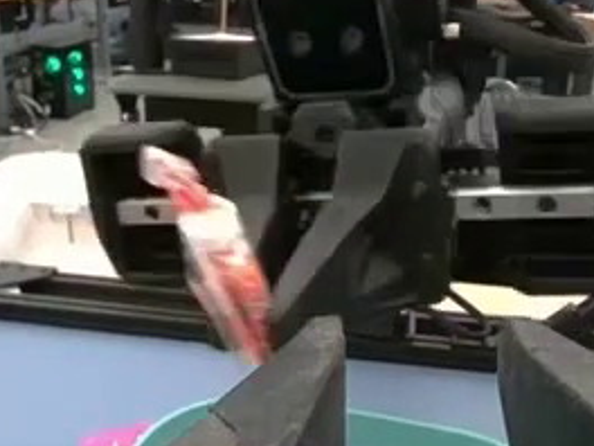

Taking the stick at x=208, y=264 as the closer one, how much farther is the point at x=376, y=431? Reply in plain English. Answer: by 18.4 centimeters
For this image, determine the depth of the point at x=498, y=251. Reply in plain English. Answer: The depth is 24.0 centimeters.
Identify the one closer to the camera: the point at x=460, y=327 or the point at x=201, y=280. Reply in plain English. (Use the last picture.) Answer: The point at x=201, y=280 is closer to the camera.
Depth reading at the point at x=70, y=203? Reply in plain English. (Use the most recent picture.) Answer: About 178.4 centimeters.
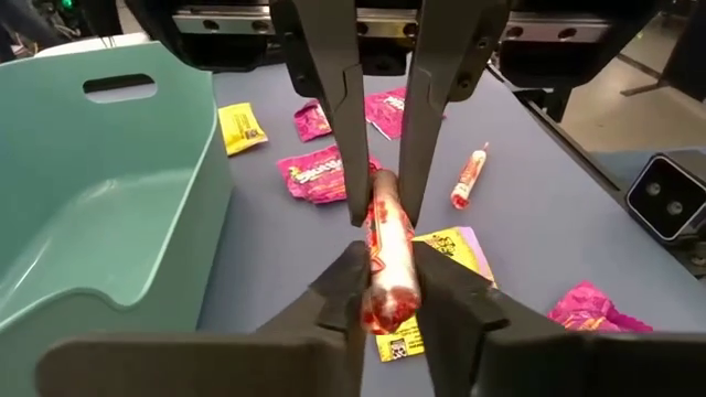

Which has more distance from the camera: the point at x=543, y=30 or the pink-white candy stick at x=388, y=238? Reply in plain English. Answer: I'd go with the point at x=543, y=30.
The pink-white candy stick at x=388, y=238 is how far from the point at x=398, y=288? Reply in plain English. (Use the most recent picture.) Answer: 1.8 centimeters or so.
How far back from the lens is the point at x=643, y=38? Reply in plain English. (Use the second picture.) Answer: It's about 236.6 centimeters away.
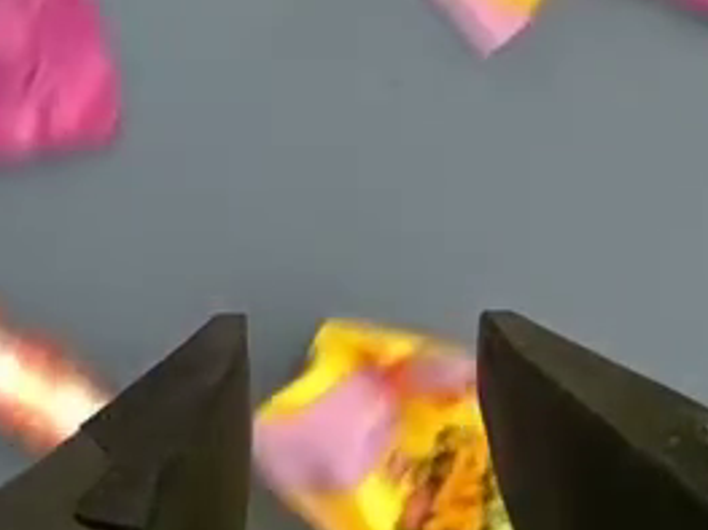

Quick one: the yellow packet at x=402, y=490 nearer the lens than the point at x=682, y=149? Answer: Yes
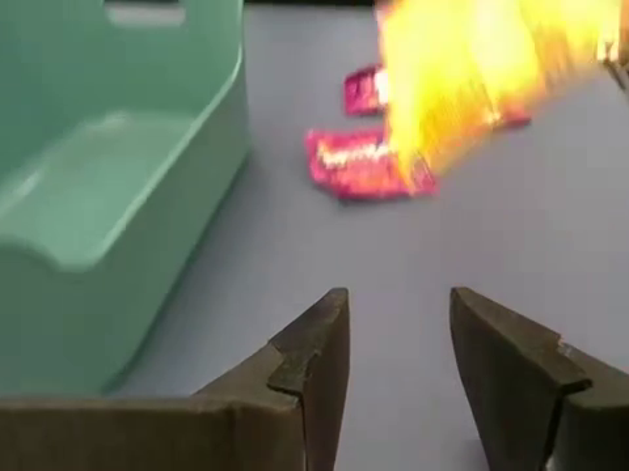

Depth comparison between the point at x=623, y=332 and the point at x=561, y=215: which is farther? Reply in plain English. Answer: The point at x=561, y=215, by depth.
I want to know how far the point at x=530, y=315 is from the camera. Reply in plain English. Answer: The point at x=530, y=315 sits about 21.4 centimeters away.
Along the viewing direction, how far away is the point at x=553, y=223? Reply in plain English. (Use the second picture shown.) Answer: Maybe 25.6 centimeters.
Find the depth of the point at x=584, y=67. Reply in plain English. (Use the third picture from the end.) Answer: 15.6 centimeters or so.
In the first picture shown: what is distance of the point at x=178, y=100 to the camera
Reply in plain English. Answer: Depth: 104.2 centimeters.
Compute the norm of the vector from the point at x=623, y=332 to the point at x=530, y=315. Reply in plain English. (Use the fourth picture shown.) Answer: Roughly 4.7 centimeters in a straight line.
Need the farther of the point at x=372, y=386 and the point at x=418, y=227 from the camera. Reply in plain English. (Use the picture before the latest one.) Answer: I'd go with the point at x=418, y=227.
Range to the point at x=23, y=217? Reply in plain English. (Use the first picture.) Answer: The depth is 180.7 centimeters.
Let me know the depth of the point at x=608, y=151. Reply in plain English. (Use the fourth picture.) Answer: Around 29.7 centimeters.
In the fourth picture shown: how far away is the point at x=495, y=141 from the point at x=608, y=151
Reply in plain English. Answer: roughly 8.4 centimeters
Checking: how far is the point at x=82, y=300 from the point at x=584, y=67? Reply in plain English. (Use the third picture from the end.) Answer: Just about 21.5 centimeters.
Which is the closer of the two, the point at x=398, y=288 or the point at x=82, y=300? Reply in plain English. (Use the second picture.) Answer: The point at x=398, y=288.
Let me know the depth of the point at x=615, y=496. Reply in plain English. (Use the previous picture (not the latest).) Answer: The camera is 7.4 centimeters from the point at x=615, y=496.
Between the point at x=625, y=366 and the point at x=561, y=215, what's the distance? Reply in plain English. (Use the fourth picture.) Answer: About 10.6 centimeters.
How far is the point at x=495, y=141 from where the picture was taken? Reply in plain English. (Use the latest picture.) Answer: I'd estimate 31.8 centimeters.
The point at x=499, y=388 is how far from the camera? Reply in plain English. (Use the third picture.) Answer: I'd say 10.0 centimeters.
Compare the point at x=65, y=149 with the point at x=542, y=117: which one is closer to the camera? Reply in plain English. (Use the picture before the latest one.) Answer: It's the point at x=65, y=149.
